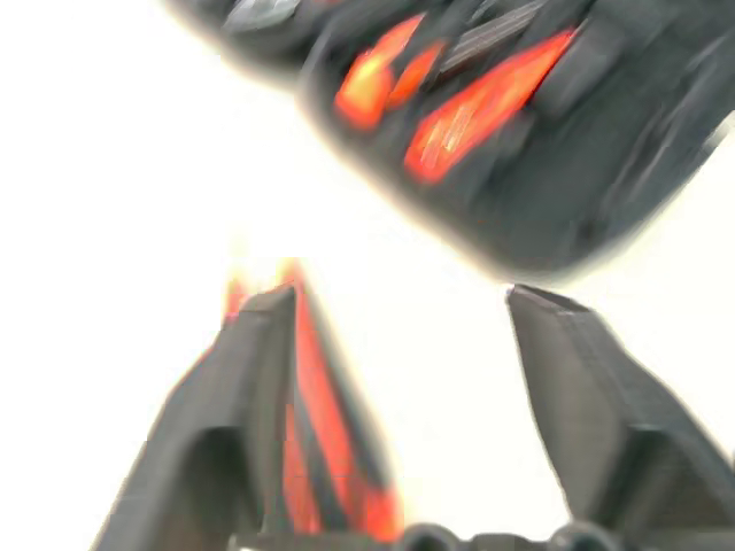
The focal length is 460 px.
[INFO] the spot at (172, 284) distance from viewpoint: 15.9 cm
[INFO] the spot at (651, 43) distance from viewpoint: 22.2 cm
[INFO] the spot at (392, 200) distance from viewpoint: 18.0 cm
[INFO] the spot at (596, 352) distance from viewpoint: 7.0 cm
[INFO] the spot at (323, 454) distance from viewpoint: 13.8 cm
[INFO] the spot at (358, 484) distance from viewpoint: 13.5 cm
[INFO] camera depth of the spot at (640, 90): 21.5 cm
